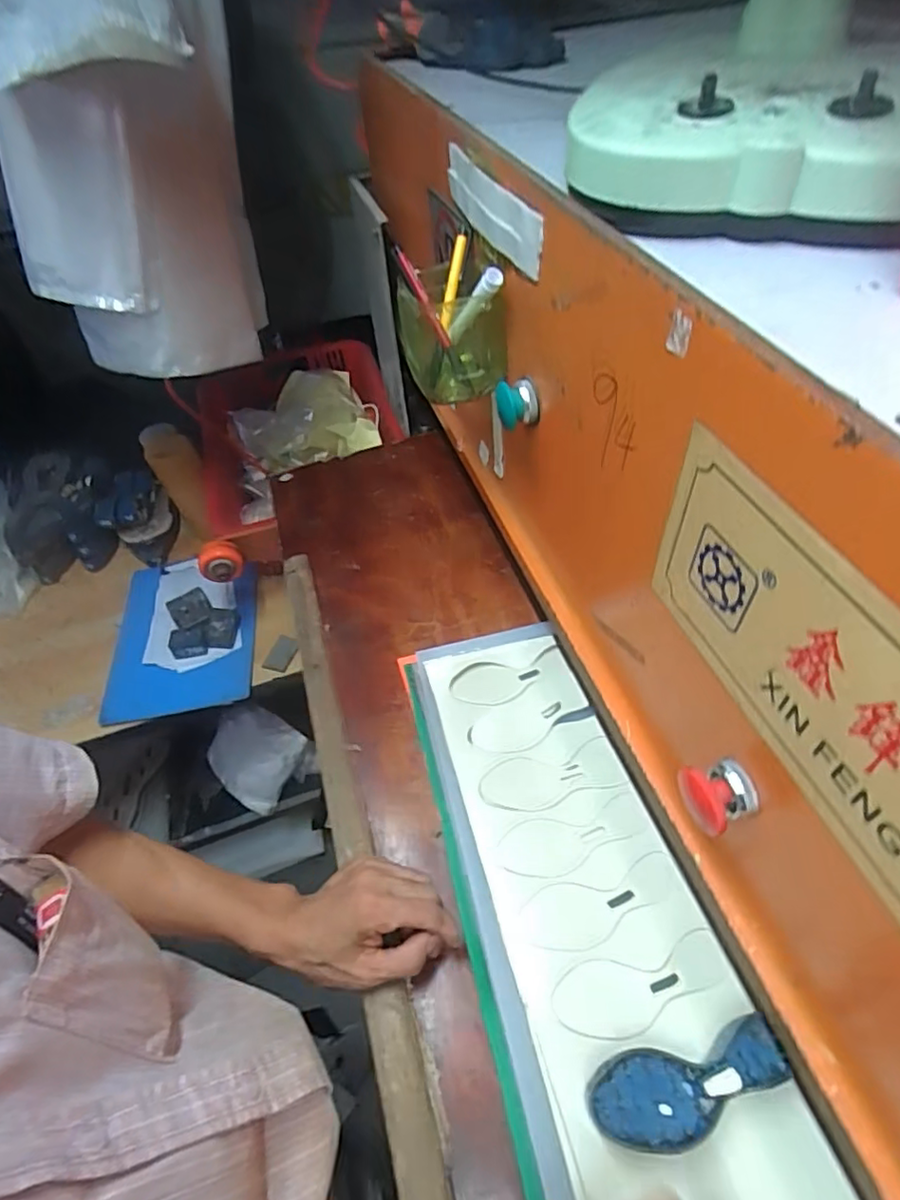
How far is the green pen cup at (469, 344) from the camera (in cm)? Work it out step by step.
Edges: (446, 266), (446, 405)
True span ≈ 12.1 cm
Apparent span = 405 - 266 = 139 px
Focal length ≈ 600 px
Distance from the camera = focal length × true span / apparent span = 600 × 12.1 / 139 = 52.2 cm
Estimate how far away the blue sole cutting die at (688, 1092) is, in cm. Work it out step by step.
Edges: (591, 1118), (788, 1059)
True span ≈ 13.0 cm
Apparent span = √((788 - 591)² + (1118 - 1059)²) = 206 px
Distance from the camera = focal length × true span / apparent span = 600 × 13.0 / 206 = 37.9 cm
